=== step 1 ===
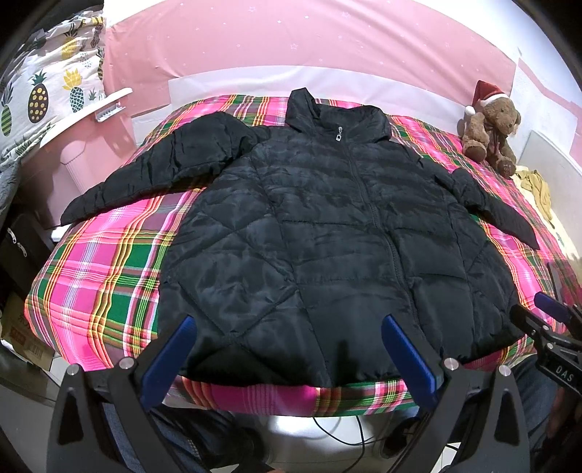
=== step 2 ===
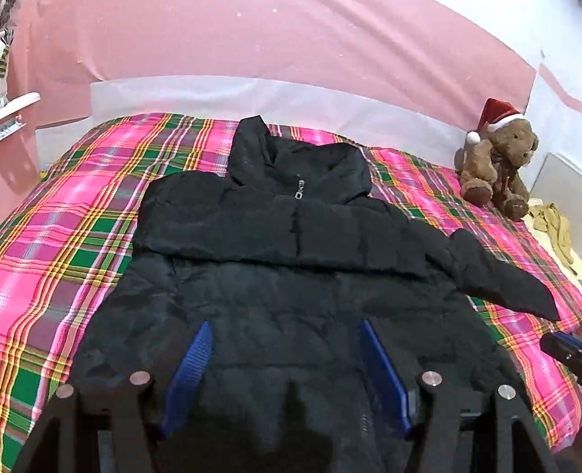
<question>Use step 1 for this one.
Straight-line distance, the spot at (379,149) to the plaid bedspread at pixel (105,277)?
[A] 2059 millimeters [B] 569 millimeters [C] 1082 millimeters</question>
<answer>[B]</answer>
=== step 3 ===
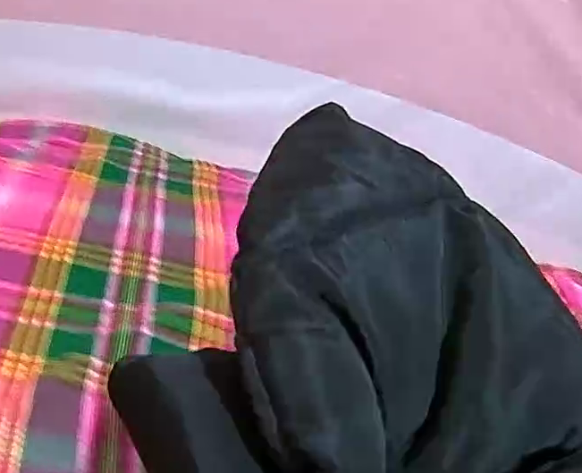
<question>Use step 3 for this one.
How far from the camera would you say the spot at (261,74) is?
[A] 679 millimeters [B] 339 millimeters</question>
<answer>[A]</answer>
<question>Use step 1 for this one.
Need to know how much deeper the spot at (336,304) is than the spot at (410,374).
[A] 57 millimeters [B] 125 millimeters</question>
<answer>[B]</answer>
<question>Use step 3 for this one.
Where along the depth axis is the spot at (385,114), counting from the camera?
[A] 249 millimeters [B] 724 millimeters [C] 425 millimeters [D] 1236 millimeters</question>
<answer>[B]</answer>
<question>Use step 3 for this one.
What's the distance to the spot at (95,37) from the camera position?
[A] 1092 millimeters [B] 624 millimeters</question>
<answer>[B]</answer>
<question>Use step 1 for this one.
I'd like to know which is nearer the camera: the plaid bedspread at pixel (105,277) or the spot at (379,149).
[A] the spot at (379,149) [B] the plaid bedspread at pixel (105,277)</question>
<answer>[B]</answer>
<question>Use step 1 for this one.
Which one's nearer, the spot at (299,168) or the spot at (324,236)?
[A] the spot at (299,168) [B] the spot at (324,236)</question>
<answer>[B]</answer>
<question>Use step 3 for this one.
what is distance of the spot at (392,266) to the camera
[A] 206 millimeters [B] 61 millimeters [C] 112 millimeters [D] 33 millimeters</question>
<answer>[C]</answer>
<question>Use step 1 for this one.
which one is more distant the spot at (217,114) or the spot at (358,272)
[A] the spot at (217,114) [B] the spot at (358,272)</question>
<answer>[A]</answer>
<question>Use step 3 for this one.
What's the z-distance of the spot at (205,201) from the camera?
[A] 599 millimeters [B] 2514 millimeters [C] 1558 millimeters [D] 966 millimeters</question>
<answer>[A]</answer>
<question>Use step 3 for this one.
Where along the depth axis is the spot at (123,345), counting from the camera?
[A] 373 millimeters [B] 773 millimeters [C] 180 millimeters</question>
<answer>[A]</answer>
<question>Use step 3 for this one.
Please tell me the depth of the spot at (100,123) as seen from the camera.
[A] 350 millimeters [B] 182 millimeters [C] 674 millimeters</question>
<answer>[C]</answer>
